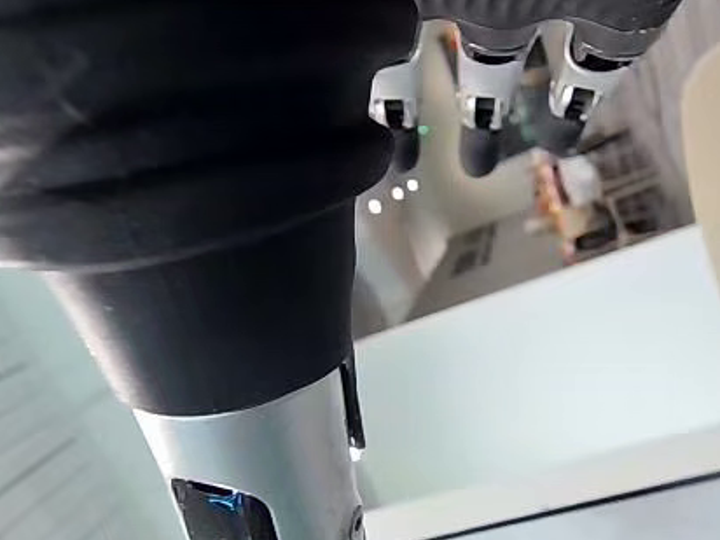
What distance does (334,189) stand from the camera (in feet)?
0.206

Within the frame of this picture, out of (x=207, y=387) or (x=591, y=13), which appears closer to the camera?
(x=207, y=387)

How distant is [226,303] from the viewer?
0.062 metres

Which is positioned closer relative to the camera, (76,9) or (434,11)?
(76,9)

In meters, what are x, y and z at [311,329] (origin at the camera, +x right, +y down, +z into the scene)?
(-0.006, 0.008, 0.068)

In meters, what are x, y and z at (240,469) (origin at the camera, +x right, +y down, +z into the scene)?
(-0.015, 0.026, 0.069)

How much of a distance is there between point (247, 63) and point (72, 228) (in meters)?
0.024

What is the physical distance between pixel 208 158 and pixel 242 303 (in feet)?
0.054

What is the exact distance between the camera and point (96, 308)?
64 millimetres

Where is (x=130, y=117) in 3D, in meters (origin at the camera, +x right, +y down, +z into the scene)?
(-0.021, -0.014, 0.053)

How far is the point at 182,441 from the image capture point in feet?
0.224

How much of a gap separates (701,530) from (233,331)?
2.304ft

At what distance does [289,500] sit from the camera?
71mm

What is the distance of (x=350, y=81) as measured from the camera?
0.206 feet

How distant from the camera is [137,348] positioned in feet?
0.212

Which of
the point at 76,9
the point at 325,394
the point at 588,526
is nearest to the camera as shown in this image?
the point at 76,9

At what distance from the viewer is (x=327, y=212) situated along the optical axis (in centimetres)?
6.5

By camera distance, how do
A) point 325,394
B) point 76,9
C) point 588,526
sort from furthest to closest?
point 588,526 → point 325,394 → point 76,9

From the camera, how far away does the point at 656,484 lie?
1.842 ft

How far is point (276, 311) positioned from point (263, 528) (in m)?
0.031

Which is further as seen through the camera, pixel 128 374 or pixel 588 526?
pixel 588 526

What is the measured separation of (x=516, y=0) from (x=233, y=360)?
0.076 m

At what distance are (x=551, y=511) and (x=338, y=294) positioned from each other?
2.185 feet
